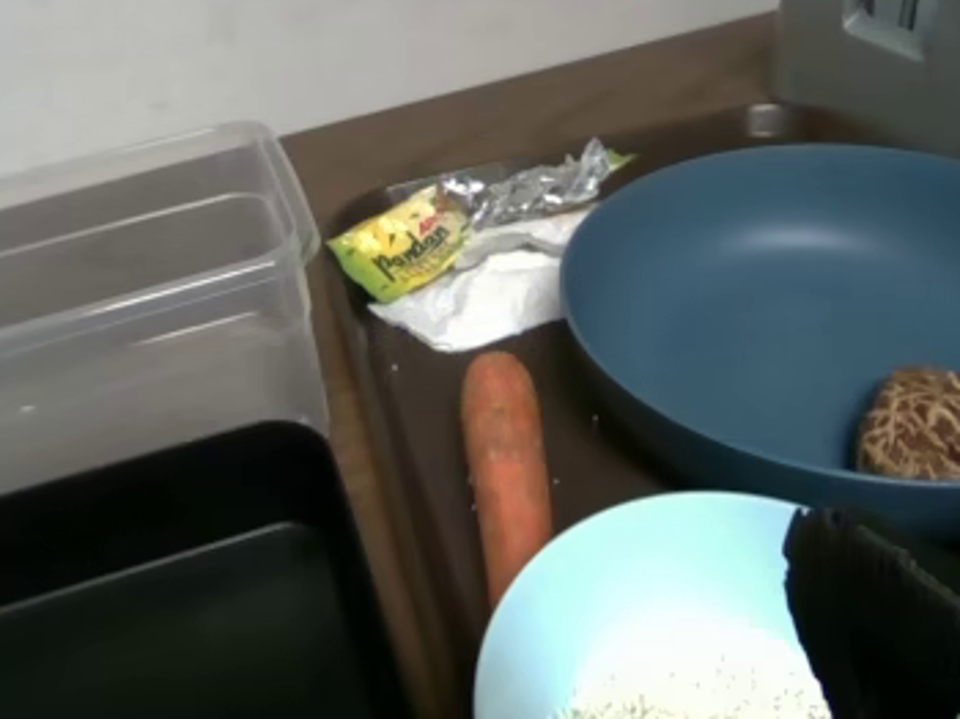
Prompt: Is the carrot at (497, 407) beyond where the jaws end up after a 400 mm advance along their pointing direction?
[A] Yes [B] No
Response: [B]

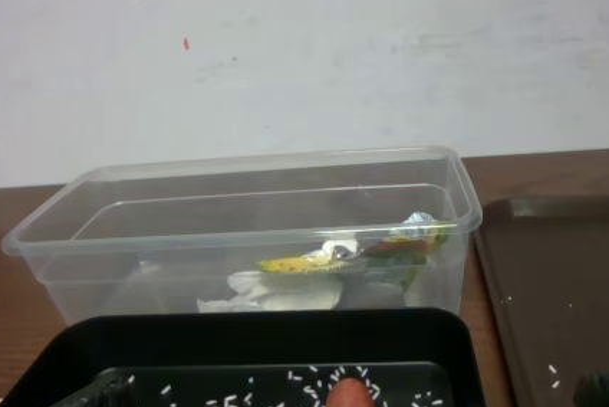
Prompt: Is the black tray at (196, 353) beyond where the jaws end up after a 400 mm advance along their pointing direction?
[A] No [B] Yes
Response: [A]

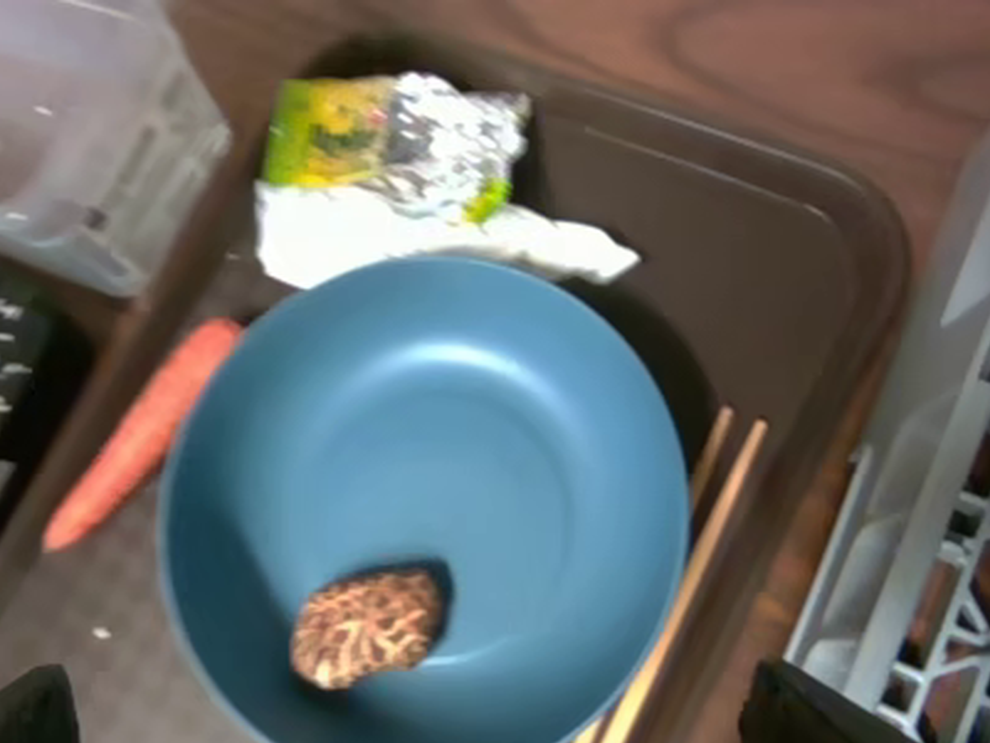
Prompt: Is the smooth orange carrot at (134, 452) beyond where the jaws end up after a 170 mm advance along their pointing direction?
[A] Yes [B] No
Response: [A]

